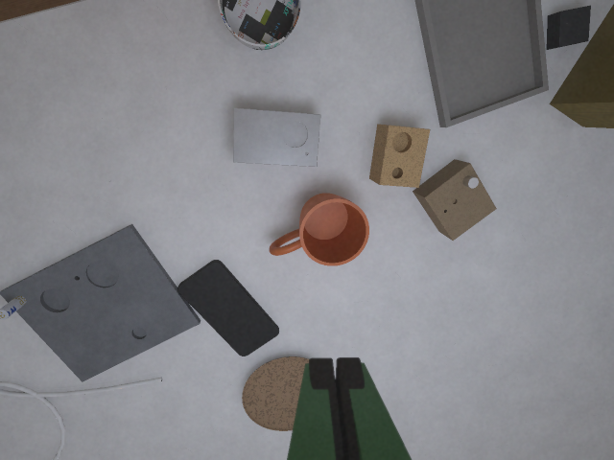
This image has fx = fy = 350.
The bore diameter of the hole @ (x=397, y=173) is 0.5 inches.
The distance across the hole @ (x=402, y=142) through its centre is 0.9 inches.
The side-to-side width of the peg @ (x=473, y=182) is 0.5 inches.
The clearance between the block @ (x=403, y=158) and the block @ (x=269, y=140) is 3.1 inches.
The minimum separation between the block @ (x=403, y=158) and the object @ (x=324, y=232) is 1.5 inches.
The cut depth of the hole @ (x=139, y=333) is 0.2 inches.
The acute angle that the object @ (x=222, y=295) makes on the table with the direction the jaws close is 56 degrees.
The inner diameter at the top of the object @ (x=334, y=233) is 2.9 inches.
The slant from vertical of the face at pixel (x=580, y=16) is 90 degrees.
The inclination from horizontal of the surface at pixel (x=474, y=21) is 0 degrees.
